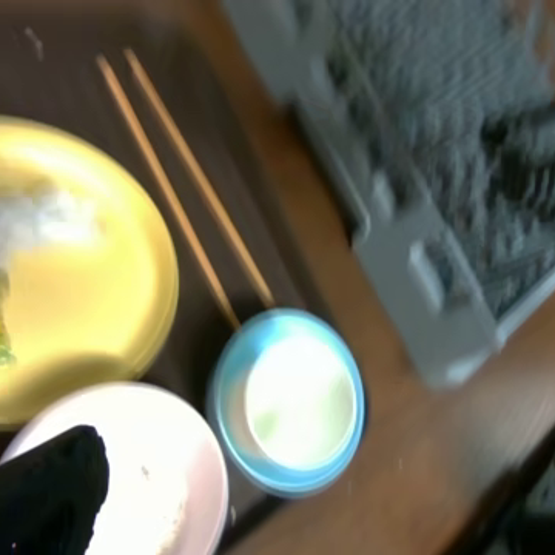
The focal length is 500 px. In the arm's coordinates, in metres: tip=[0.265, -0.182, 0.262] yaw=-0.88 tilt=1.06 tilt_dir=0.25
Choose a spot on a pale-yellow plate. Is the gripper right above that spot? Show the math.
Pale-yellow plate: at (90, 306)
Spot straight below the gripper: (56, 496)
Error right in the picture ≈ -0.006 m (as if seen from straight overhead; perspective puts the point's pixel right of the landing spot)
Error up in the picture ≈ 0.114 m
Picture right, in the arm's axes = (cos(yaw), sin(yaw)) = (cos(-0.88), sin(-0.88)) = (0.637, -0.771)
Picture up, in the arm's axes = (-sin(yaw), cos(yaw)) = (0.771, 0.637)
Move = error right × picture right + error up × picture up = -0.006 × (0.637, -0.771) + 0.114 × (0.771, 0.637) = (0.084, 0.077) m
Goal = tip + move = (0.265, -0.182) + (0.084, 0.077) = (0.349, -0.105) m
Distance to move = √(0.084² + 0.077²) = 0.114 m
Lined up (within 0.02 m)? 0.114 ≥ 0.02, so no
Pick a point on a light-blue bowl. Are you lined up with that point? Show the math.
Light-blue bowl: at (278, 324)
Spot straight below the gripper: (56, 496)
Error right in the picture ≈ 0.113 m
Error up in the picture ≈ 0.116 m
Picture right, in the arm's axes = (cos(yaw), sin(yaw)) = (cos(-0.88), sin(-0.88)) = (0.637, -0.771)
Picture up, in the arm's axes = (-sin(yaw), cos(yaw)) = (0.771, 0.637)
Move = error right × picture right + error up × picture up = 0.113 × (0.637, -0.771) + 0.116 × (0.771, 0.637) = (0.161, -0.013) m
Goal = tip + move = (0.265, -0.182) + (0.161, -0.013) = (0.426, -0.195) m
Distance to move = √(0.161² + (-0.013)²) = 0.162 m
Lined up (within 0.02 m)? 0.162 ≥ 0.02, so no
